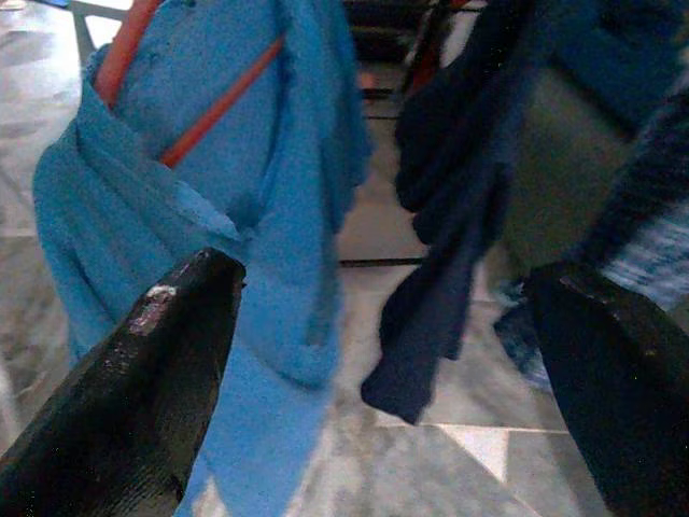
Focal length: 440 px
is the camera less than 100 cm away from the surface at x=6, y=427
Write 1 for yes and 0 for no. 1
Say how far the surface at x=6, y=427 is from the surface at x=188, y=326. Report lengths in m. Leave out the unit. 0.784
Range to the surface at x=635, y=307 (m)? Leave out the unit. 0.073
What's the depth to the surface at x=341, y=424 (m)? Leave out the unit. 0.791
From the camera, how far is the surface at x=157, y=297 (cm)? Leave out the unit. 7.1
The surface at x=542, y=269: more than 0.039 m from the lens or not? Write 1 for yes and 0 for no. 1
